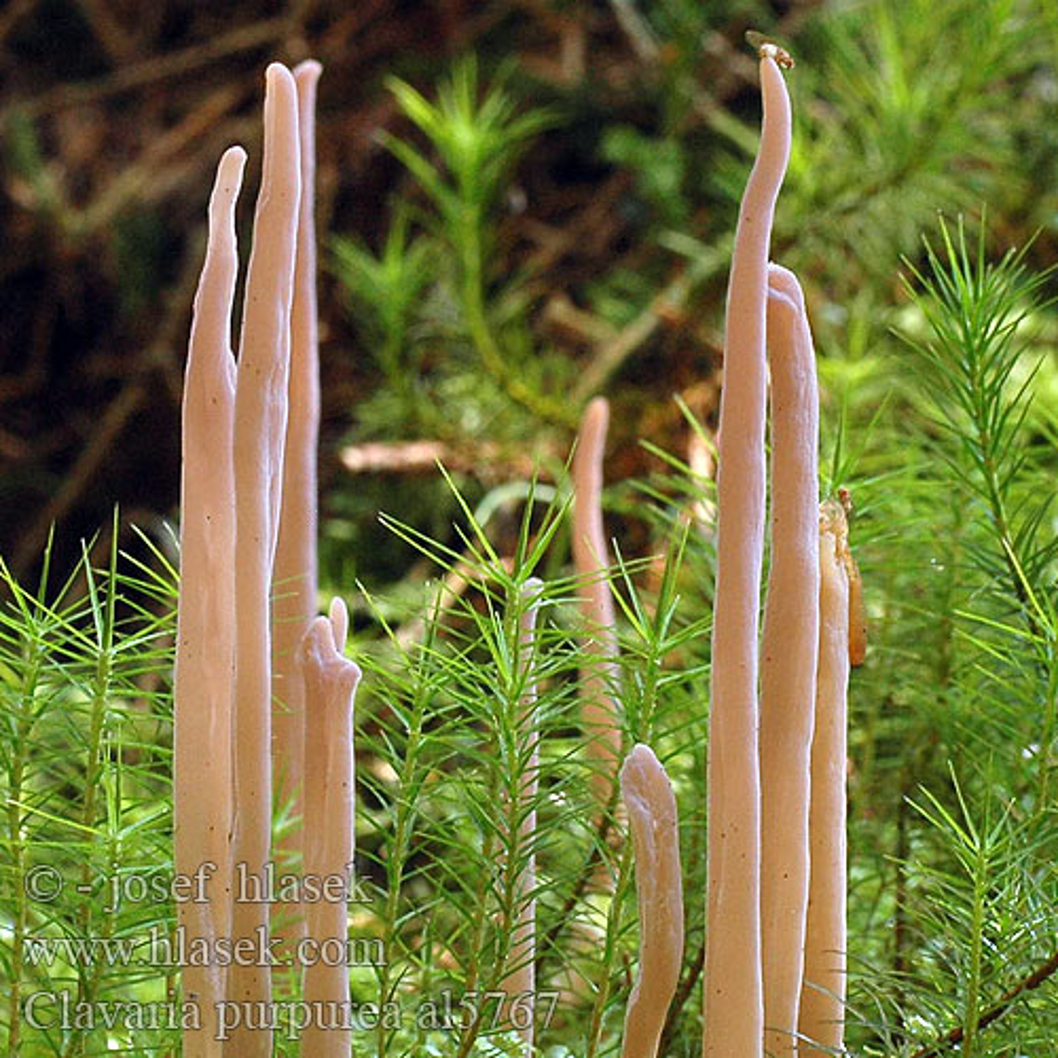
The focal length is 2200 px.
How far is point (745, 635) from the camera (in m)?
0.18
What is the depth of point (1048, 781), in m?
0.22
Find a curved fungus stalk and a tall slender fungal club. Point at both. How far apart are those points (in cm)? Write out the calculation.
Curved fungus stalk: at (786, 659), depth ≈ 18.8 cm
Tall slender fungal club: at (745, 606), depth ≈ 18.1 cm
Gap in the image plane ≈ 0.6 cm
Depth gap = 18.8 - 18.1 = 0.7 cm
Total distance = √(gap in the image plane² + depth gap²) = √(0.6² + 0.7²) = 0.9 cm
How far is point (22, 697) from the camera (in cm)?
20.6
